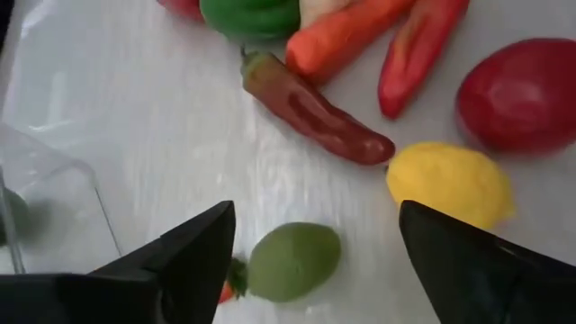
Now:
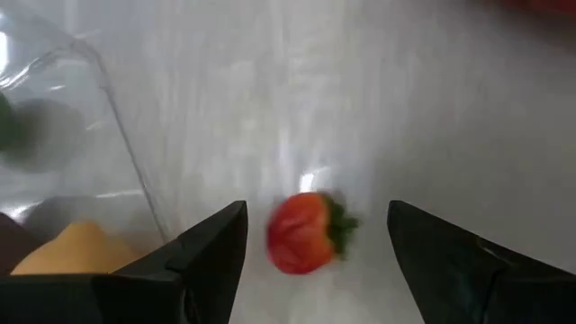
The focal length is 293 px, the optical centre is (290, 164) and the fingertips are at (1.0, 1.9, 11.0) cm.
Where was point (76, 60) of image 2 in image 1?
[75, 173]
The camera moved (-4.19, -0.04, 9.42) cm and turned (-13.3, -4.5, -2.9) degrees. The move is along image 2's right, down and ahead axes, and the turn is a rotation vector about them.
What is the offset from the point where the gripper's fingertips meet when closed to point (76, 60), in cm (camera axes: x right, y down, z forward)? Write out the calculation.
In image 1: (75, 173)
Lens distortion: small
Without the rotation = (75, 173) rotated by (13.3, 4.5, 2.9) degrees = (106, 95)
Disparity in y = 95 − 60 = 35 px
Pixels from centre = 95 − 164 = -69 px
Depth = (focal length × move down − pixels from centre × move ahead) / disparity = (293 × (-0.04) − (-69) × 9.42) / 35 = (-11.72 − (-649.98)) / 35 = 638.26 / 35 = 18.2 cm
Right of the camera ≈ -13.6 cm
Down from the camera ≈ -6.6 cm
Offset = (right, down, depth) − fingertips = (-13.6, -6.6, 18.2) − (1.0, 1.9, 11.0) = (-14.6, -8.5, 7.2) cm
Would the fingertips close on that exact spot? no
